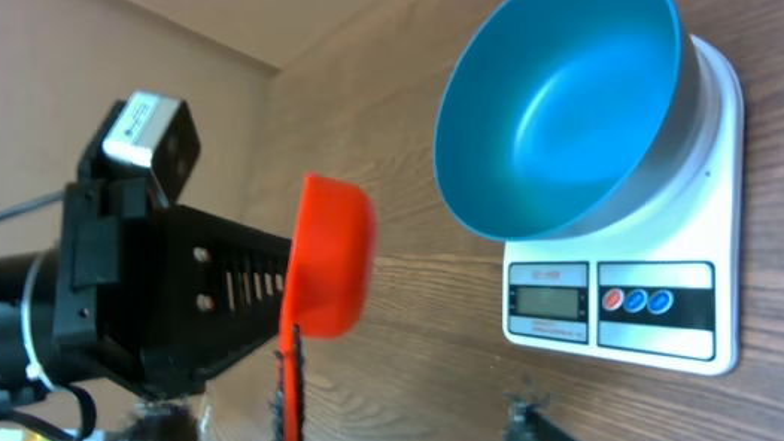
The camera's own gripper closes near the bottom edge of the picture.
- the blue bowl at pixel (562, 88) or the orange scoop closer to fingers
Tell me briefly.
- I'd say the orange scoop.
- Quick one: lateral offset from the jaws to the white scale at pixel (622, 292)? Tell me briefly.
- 6.6in right or so.
- Distance from the jaw tips to the white scale along the approach axis? Tell me briefly.
- 7.7in forward.
